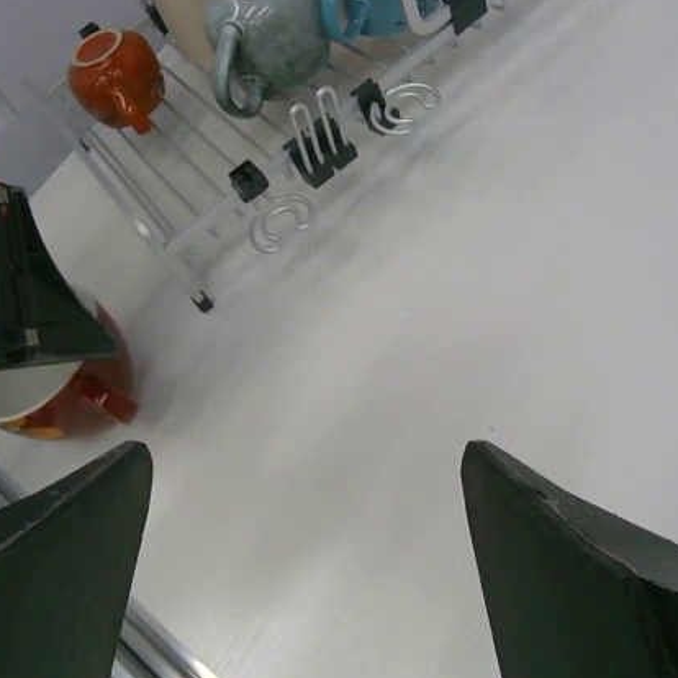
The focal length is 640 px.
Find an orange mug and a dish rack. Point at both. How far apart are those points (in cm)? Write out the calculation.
Orange mug: at (115, 74), depth ≈ 54.4 cm
Dish rack: at (210, 179), depth ≈ 56.4 cm
Gap across the image ≈ 11.5 cm
Depth gap = 56.4 - 54.4 = 2.0 cm
Total distance = √(gap across the image² + depth gap²) = √(11.5² + 2.0²) = 11.7 cm
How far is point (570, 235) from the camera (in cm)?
42.9
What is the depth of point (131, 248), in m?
0.580
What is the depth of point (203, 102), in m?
0.637
